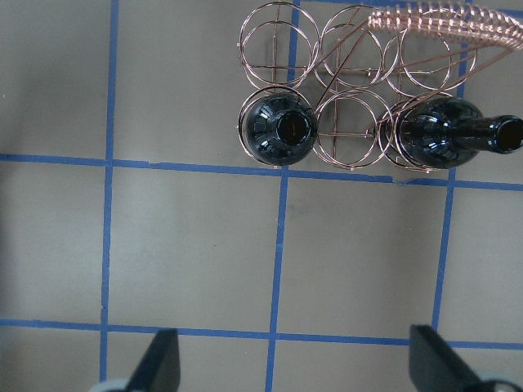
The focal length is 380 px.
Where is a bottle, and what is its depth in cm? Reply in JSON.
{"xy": [282, 124], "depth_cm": 27.0}
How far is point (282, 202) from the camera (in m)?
0.529
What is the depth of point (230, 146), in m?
0.520
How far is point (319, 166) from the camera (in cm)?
52.4
